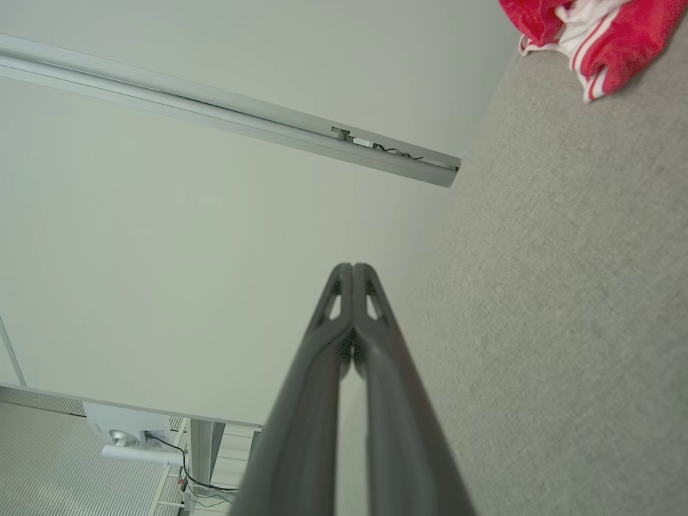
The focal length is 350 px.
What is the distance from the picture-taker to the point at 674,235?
5.42 inches

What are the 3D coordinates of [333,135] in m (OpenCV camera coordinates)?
(-0.019, -0.230, 0.656)

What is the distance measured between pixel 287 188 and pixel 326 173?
0.281ft

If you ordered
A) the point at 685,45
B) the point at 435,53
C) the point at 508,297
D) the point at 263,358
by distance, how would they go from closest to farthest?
1. the point at 685,45
2. the point at 508,297
3. the point at 435,53
4. the point at 263,358

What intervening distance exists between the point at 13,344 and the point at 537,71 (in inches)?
53.91

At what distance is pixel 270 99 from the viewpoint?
0.62m

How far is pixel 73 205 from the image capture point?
2.432ft

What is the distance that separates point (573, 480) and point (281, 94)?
635 mm

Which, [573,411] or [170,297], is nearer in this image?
[573,411]

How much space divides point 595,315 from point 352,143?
22.33 inches

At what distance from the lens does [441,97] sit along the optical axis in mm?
609

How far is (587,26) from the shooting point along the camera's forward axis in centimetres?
19.9

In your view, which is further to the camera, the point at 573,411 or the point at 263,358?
the point at 263,358

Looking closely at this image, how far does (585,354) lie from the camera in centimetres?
16.7

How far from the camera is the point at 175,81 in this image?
1.978 feet

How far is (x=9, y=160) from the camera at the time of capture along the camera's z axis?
2.247ft

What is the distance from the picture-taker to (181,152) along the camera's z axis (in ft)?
2.20

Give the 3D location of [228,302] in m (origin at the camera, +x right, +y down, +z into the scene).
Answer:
(-0.288, 0.109, 0.892)

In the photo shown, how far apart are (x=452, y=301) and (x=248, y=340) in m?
0.78

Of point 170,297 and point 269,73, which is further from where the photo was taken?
point 170,297

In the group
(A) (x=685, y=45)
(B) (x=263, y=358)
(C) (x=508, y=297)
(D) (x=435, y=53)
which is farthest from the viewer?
(B) (x=263, y=358)

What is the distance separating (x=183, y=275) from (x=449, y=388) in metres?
0.73

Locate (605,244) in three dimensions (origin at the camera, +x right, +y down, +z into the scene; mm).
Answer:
(131, -7, 169)
